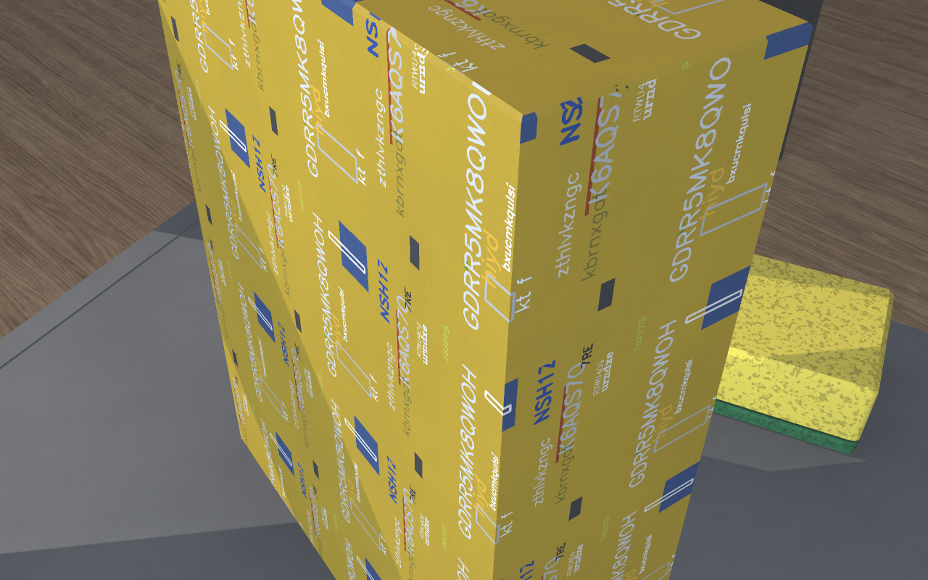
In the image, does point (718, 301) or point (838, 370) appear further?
point (838, 370)

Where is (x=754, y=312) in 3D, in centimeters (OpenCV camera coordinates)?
(10.9, 0.8, 35.4)

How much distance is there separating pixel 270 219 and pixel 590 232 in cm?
10.4

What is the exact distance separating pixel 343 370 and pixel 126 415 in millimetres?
166

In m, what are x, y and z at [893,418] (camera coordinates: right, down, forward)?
(0.162, 0.049, 0.357)

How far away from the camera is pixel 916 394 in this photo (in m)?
0.367

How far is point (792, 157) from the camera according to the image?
291.9 centimetres

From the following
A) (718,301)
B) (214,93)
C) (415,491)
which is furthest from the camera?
(214,93)

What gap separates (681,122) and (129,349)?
0.292m

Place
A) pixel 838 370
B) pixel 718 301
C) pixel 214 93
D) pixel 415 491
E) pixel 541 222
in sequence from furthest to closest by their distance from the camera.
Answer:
pixel 838 370, pixel 214 93, pixel 415 491, pixel 718 301, pixel 541 222

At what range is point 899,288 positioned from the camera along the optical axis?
2421mm

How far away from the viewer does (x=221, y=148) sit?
0.784 feet

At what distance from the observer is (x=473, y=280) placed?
151 millimetres

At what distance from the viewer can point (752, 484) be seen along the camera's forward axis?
0.331 metres

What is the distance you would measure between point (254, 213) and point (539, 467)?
0.103m

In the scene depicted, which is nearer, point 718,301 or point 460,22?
point 460,22

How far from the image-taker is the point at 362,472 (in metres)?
0.235

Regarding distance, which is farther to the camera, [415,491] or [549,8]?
[415,491]

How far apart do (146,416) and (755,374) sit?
22.3 cm

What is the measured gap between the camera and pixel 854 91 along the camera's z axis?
3.274 meters

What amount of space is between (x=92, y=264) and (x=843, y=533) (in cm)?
238.5

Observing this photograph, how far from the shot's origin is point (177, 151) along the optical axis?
9.451ft

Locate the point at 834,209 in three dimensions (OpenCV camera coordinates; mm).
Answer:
(1056, -228, 2697)
